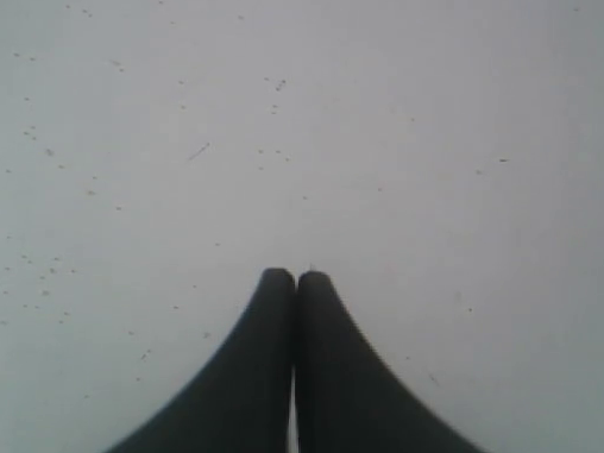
1. Compare the depth of the spot at pixel [82, 315] and the spot at pixel [243, 445]. Which is farther?
[a] the spot at pixel [82, 315] [b] the spot at pixel [243, 445]
[a]
2. quick q: the spot at pixel [219, 446] under 1 inch from the cam?
[a] Yes [b] No
[b]
3. Need depth of the spot at pixel [407, 86] from the camera.
[a] 14.3 inches [b] 5.3 inches [c] 8.7 inches [d] 23.7 inches
[a]
4. Tell me the distance from the viewpoint to the spot at pixel [545, 164].
[a] 14.3 inches [b] 21.3 inches
[a]
5. From the viewpoint of this shot, is the spot at pixel [483, 256] under 40 inches away?
[a] No [b] Yes
[b]
6. depth of the spot at pixel [552, 207]
[a] 7.3 inches [b] 28.2 inches [c] 14.3 inches
[c]
